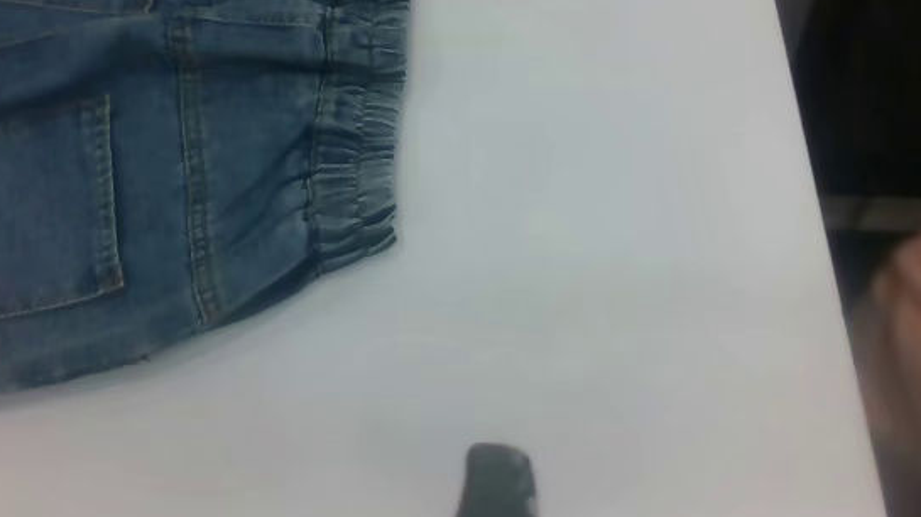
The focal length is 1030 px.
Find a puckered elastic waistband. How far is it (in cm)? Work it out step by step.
Location: (350, 217)
Endpoints: (322, 94), (399, 99)
Apparent size = √((399 − 322)² + (99 − 94)²) = 77 px
Real size ≈ 4.0 cm
Distance from the camera = focal length × real size / apparent size = 1030 × 4.0 / 77 = 53.5 cm
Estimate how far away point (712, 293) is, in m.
0.478
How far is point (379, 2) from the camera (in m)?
0.568
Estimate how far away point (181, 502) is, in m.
0.424
